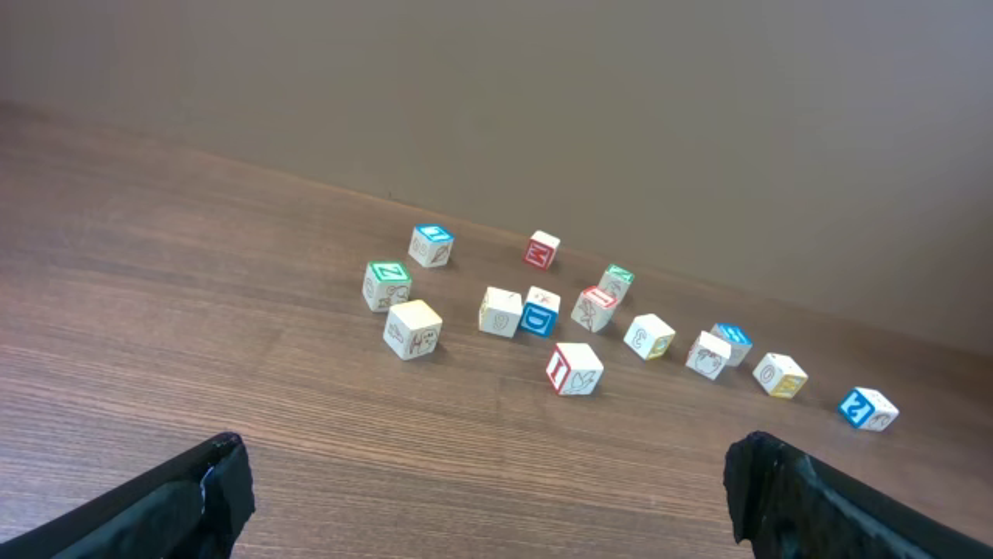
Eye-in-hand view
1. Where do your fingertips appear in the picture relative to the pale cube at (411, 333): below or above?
Below
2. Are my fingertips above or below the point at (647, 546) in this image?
Above
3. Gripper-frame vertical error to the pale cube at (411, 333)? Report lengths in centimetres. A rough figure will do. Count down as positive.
12
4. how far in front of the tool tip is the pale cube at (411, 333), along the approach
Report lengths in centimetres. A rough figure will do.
24
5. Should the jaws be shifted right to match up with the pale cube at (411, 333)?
Nope
